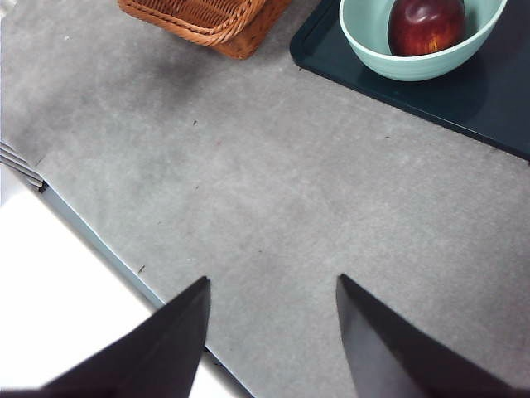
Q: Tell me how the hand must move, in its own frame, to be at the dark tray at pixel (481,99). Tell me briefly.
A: You'd move 17 cm right, 4 cm up and 20 cm forward.
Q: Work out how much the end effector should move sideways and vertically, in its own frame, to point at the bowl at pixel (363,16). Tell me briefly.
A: Go 8 cm right and 10 cm up.
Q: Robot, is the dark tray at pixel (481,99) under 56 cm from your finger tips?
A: Yes.
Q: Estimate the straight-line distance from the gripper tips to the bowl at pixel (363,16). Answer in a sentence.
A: Right now, the bowl at pixel (363,16) is 28 cm from the gripper tips.
